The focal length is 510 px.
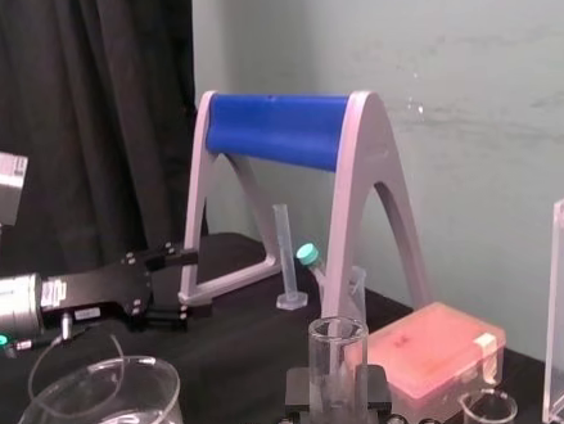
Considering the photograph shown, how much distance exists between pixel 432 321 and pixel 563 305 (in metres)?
0.123

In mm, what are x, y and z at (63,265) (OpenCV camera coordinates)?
(-538, 131, 1273)

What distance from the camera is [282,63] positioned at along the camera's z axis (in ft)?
3.775

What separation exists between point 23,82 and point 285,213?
82.6cm

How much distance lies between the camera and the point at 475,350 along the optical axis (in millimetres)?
429

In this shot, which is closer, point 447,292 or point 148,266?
point 148,266

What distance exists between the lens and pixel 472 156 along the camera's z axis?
0.791 metres

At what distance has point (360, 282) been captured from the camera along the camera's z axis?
1.824ft

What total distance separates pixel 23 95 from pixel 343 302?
1.004 meters

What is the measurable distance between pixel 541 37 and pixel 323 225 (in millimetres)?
637

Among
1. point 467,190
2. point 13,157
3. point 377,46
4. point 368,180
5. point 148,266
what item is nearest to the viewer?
point 13,157

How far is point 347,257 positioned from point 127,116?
0.690 m

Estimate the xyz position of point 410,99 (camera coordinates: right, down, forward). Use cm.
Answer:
(22.4, -19.6, 86.8)

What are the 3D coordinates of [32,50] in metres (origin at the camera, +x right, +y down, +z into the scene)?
(-0.541, -0.351, 1.115)

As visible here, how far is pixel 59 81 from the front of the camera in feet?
3.672

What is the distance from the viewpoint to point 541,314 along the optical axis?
2.503 ft

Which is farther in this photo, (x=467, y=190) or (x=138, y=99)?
(x=138, y=99)

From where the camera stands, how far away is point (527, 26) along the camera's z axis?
66.2 centimetres

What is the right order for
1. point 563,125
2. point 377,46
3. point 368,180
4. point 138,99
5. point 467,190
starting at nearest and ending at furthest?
1. point 368,180
2. point 563,125
3. point 467,190
4. point 377,46
5. point 138,99

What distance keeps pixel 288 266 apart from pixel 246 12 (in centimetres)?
79.7

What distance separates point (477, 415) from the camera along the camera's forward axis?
38.0 centimetres

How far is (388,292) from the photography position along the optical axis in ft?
3.405

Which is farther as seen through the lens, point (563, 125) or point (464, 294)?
point (464, 294)
